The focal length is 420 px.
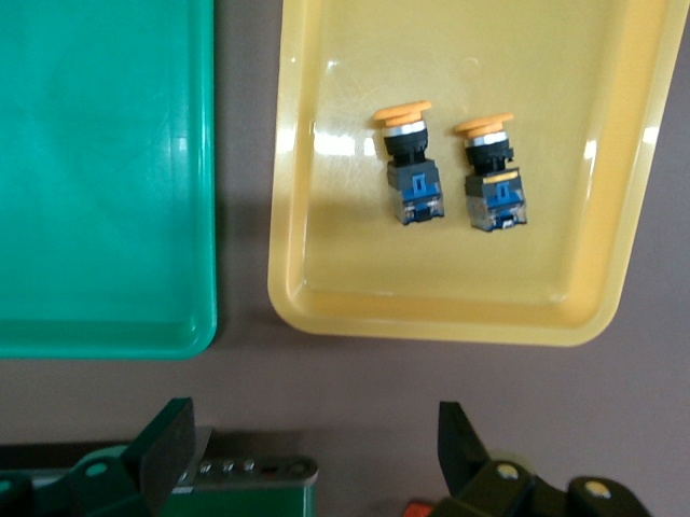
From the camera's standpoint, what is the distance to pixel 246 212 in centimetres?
30.6

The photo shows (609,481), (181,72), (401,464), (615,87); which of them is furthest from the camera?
(401,464)

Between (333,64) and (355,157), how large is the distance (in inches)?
2.59

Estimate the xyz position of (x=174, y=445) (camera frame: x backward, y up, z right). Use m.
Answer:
(-0.133, -0.060, -0.056)

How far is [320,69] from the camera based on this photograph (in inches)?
11.39

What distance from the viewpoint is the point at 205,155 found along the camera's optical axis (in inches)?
10.89

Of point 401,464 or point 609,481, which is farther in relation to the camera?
point 401,464

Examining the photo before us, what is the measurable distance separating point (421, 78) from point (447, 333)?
188mm

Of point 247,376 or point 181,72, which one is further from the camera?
point 247,376

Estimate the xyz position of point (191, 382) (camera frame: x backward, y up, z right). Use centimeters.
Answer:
(-32.9, -9.7, -12.4)

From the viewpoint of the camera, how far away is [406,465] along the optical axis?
36.2 cm

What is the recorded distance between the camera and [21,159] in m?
0.286

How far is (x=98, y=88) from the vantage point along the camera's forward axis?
281mm

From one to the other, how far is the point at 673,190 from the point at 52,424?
52.8cm

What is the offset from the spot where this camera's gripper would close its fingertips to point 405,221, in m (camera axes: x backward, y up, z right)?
(-0.125, 0.087, 0.051)

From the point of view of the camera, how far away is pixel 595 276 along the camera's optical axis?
32.4 cm

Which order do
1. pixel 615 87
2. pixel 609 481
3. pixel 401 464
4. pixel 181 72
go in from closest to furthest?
pixel 609 481, pixel 181 72, pixel 615 87, pixel 401 464

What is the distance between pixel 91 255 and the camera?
0.992ft

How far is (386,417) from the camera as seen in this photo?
35.0cm

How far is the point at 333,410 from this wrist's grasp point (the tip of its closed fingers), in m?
0.192

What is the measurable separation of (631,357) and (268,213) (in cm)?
33.1

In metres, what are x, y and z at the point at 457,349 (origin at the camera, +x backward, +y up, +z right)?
(-0.344, -0.074, 0.090)

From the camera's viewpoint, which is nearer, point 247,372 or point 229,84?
point 229,84

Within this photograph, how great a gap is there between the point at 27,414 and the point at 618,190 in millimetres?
484

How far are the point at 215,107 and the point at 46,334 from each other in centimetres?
20.3

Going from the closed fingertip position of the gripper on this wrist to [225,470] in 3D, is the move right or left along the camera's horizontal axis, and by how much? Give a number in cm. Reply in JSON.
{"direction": "left", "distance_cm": 7.3}

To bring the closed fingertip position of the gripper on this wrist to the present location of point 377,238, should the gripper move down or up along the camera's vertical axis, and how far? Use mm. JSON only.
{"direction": "up", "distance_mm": 76}
